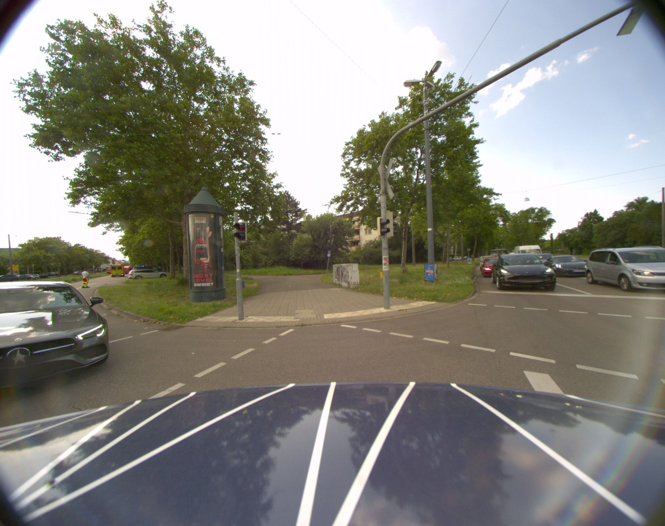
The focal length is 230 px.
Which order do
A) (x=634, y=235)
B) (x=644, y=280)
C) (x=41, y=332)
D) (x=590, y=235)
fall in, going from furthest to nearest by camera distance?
1. (x=590, y=235)
2. (x=634, y=235)
3. (x=644, y=280)
4. (x=41, y=332)

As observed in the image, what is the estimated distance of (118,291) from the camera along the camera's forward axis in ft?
52.8

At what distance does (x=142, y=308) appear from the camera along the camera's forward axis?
31.8 feet

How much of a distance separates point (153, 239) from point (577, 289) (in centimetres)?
4036

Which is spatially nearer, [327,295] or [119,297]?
[327,295]

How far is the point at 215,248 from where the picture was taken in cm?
1071

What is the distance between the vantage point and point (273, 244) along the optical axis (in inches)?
1515

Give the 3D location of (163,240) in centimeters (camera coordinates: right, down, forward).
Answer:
(-2499, -364, 3422)

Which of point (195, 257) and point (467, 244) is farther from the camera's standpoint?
point (467, 244)

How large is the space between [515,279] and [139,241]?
3861cm

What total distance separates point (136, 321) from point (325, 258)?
2645cm

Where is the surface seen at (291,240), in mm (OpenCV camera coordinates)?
(-8570, -5132, 46770)

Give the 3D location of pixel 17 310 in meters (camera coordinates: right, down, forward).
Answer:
(-6.60, 0.93, 4.87)

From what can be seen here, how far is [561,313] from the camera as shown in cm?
639

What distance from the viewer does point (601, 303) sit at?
299 inches

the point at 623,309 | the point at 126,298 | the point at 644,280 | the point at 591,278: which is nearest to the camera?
the point at 623,309

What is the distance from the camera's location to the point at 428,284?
494 inches

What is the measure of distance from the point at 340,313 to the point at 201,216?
7.52m

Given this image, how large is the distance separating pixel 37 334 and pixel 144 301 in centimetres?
979

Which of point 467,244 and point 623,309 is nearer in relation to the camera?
point 623,309

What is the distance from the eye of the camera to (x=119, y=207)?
18.0 metres

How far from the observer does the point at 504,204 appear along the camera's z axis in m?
37.6

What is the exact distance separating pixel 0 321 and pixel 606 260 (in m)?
18.4
